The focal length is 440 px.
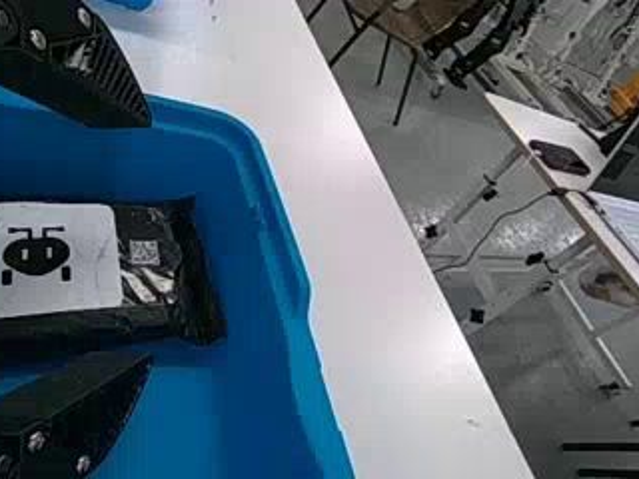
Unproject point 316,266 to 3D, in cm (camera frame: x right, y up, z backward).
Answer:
(-0.3, -1.9, -31.3)

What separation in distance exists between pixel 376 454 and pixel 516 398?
1.434 m

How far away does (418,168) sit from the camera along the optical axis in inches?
83.64

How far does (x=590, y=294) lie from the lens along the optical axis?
1.187 m

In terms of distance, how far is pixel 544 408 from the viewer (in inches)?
59.19

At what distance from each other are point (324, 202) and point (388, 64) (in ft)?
8.820

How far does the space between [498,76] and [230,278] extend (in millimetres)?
4066

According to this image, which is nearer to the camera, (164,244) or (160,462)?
(160,462)

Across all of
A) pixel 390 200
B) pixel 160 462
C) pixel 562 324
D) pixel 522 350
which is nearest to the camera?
pixel 160 462

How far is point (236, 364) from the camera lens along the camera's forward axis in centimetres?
20.9

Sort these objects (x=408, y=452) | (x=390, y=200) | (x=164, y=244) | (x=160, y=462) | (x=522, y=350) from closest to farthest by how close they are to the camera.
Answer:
(x=160, y=462), (x=164, y=244), (x=408, y=452), (x=390, y=200), (x=522, y=350)

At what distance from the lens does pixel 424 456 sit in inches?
10.18

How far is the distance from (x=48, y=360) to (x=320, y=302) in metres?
0.162

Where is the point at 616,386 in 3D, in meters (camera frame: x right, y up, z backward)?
(1.151, -0.571, -1.710)

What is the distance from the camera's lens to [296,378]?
171mm

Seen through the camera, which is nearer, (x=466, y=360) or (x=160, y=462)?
(x=160, y=462)

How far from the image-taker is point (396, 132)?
88.97 inches

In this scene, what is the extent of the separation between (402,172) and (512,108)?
1.007m

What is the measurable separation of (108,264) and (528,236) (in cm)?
234.7

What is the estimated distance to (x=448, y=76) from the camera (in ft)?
10.415

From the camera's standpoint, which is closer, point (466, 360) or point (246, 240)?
point (246, 240)

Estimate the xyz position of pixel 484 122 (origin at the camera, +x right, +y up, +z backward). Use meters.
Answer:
(1.110, 0.791, -2.951)

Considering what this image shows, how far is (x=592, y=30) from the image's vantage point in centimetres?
427.8
